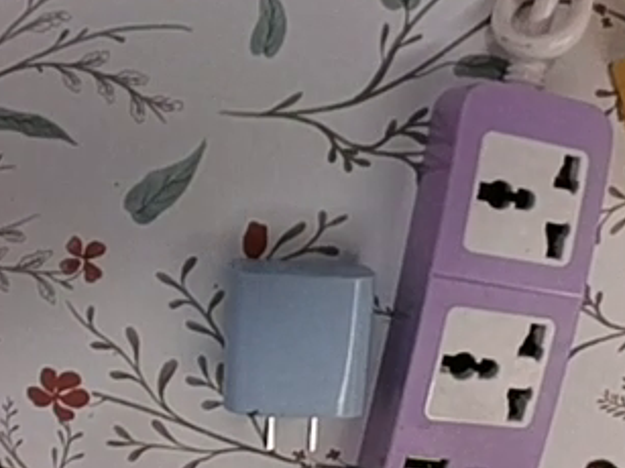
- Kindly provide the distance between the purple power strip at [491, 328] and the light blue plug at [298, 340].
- 55 millimeters.
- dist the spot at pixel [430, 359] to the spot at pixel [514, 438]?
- 38 millimeters.
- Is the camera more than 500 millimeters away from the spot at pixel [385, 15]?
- No.
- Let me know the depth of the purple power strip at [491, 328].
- 192 millimeters.
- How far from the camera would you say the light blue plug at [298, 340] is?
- 191 millimeters.
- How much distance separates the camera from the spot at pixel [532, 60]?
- 197 millimeters.
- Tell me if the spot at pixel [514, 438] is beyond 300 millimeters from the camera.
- No.
